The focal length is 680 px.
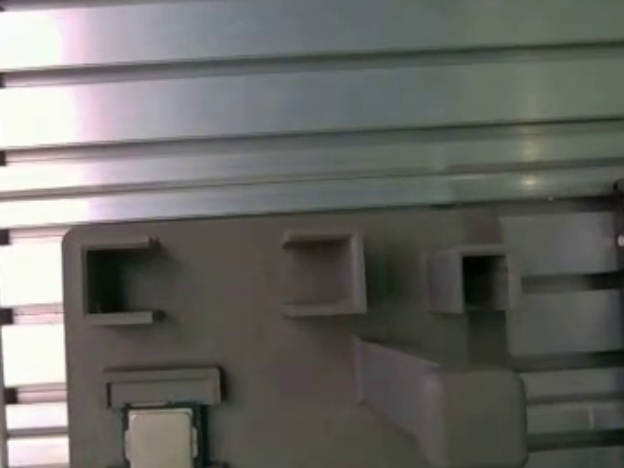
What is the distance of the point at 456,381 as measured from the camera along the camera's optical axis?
0.660 ft

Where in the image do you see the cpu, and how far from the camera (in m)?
(160, 441), 0.308 m

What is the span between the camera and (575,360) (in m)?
0.36

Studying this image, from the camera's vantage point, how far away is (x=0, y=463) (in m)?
0.32

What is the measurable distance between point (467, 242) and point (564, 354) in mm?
77

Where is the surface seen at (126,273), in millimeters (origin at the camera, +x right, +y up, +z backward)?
(-92, -19, -327)

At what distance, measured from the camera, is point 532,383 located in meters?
0.36

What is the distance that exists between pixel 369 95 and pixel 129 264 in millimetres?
149

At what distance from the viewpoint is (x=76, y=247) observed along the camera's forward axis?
286 mm

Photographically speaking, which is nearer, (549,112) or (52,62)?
(52,62)

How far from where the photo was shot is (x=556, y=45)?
37.2 centimetres

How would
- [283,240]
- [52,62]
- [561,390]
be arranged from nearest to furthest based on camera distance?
[283,240]
[52,62]
[561,390]

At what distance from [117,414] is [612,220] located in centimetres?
26.9

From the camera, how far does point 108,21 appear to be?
1.118ft

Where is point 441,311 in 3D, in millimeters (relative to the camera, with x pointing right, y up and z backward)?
(59, -36, -322)

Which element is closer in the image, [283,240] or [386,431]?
[283,240]

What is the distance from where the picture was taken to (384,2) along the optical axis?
14.22 inches
